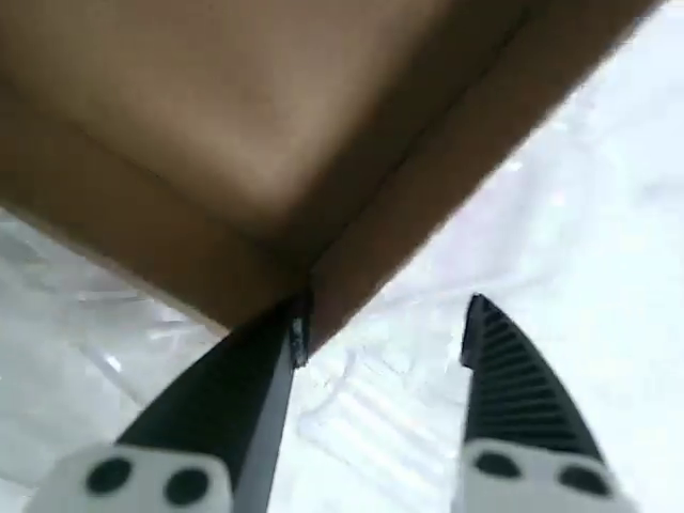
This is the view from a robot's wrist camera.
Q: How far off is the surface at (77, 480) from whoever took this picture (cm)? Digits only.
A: 7.2
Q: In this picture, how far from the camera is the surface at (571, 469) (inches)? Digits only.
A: 3.0
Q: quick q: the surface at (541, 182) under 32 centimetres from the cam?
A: Yes.
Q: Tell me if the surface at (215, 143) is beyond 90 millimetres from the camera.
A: Yes.
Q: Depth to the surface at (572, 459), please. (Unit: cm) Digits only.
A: 7.8
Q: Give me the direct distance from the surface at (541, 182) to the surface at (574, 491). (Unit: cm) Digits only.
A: 11.4
